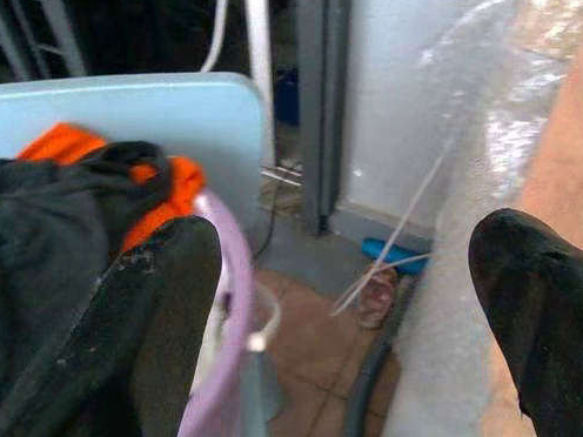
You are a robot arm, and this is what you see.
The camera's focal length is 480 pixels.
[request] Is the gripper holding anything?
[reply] No, there is nothing between the gripper's fingers.
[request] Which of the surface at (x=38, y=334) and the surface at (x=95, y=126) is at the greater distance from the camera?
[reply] The surface at (x=95, y=126).
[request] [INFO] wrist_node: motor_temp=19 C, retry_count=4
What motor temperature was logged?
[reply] 19 C
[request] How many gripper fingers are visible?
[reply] Two dark gripper fingers are visible.
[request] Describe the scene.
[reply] A purple-rimmed basket with dark and orange cloth in it stands at the left, in front of a light blue plastic surface. Behind it are a brown tiled floor, a grey metal frame and a pale wall, with a bright blue object and some cords near the floor. At the right is a surface that looks wrapped in clear plastic.
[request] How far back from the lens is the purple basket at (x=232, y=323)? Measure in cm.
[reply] About 32 cm.
